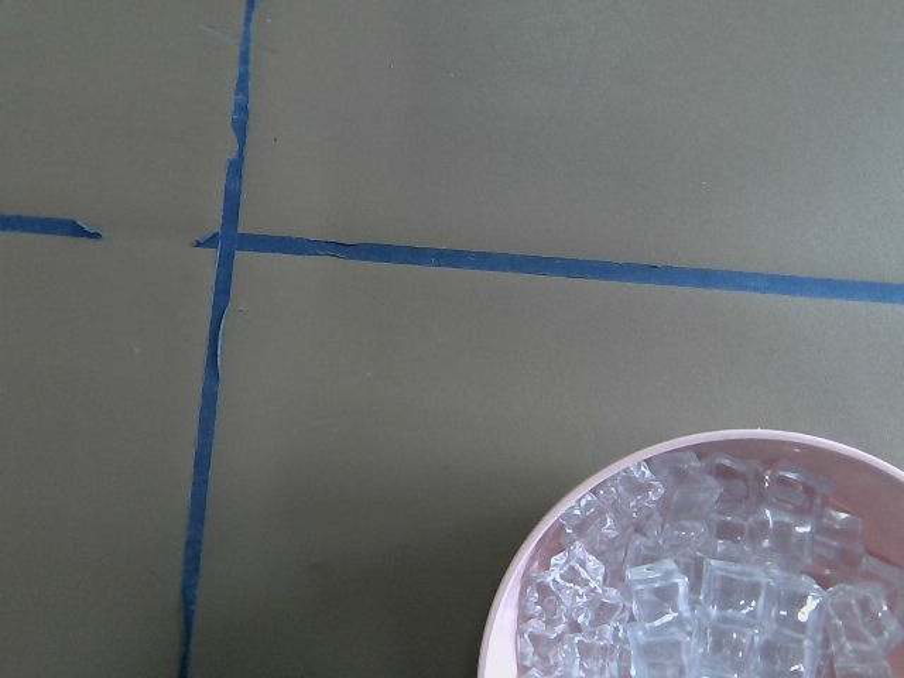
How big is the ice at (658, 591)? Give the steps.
Real size ≈ 2.7 cm
Opposite edges: (654, 562), (664, 625)
Apparent size = √((664 − 654)² + (625 − 562)²) = 64 px
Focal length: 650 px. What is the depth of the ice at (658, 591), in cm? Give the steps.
Distance = focal length × real size / apparent size = 650 × 2.7 / 64 = 27.4 cm
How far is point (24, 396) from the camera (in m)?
0.37
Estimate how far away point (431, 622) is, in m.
0.35
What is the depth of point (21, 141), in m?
0.38
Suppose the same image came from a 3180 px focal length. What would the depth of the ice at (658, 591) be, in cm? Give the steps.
Distance = focal length × real size / apparent size = 3180 × 2.7 / 64 = 134.2 cm
